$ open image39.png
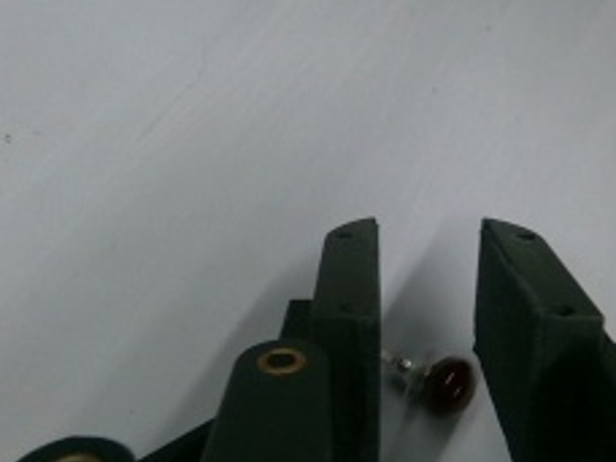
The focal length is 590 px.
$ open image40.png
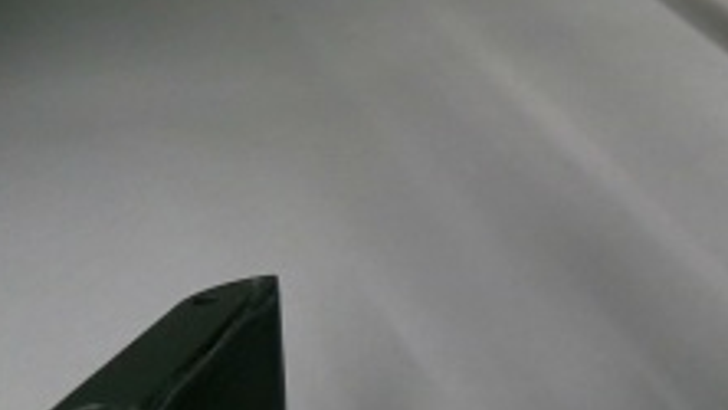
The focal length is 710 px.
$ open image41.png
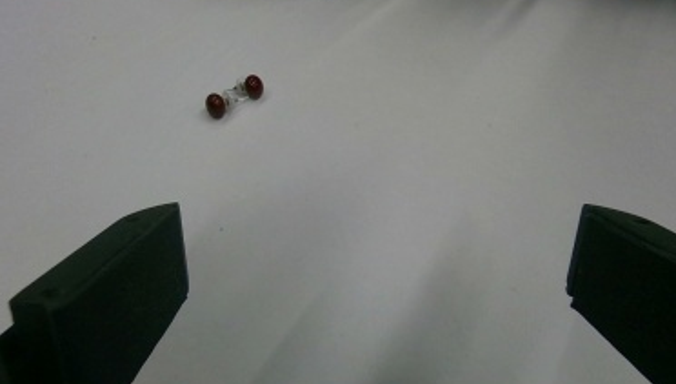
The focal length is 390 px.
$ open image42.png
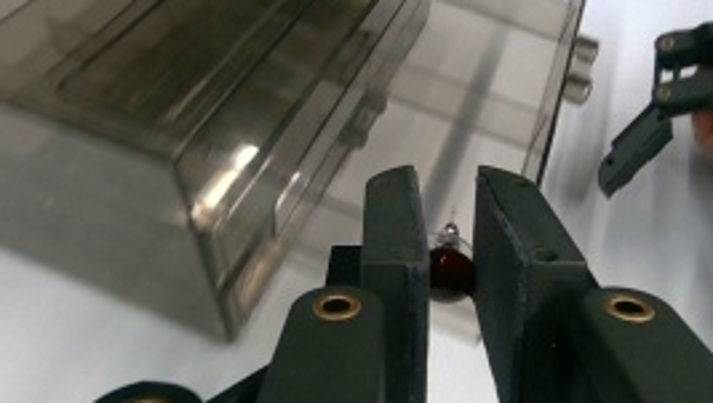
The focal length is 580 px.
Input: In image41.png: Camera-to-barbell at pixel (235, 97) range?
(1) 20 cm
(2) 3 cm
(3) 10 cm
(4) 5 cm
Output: (1)
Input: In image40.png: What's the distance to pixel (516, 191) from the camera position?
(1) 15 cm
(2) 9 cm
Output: (1)
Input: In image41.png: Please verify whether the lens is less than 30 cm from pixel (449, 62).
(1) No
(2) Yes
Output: (2)
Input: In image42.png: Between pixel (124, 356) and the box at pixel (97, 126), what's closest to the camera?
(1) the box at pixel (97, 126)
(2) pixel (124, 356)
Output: (1)
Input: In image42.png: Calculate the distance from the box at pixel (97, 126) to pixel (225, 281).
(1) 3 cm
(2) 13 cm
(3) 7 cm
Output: (3)
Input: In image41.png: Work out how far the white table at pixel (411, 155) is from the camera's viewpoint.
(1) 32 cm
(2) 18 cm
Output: (2)
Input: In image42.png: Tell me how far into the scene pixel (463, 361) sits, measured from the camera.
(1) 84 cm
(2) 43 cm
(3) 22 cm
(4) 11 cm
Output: (3)
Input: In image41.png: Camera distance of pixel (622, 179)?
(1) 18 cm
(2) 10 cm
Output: (1)
